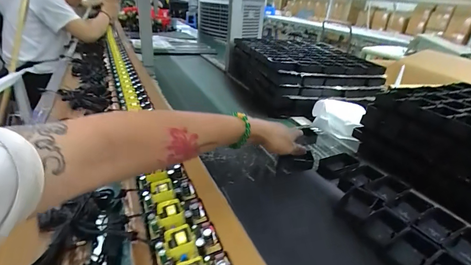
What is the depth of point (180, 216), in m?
0.301
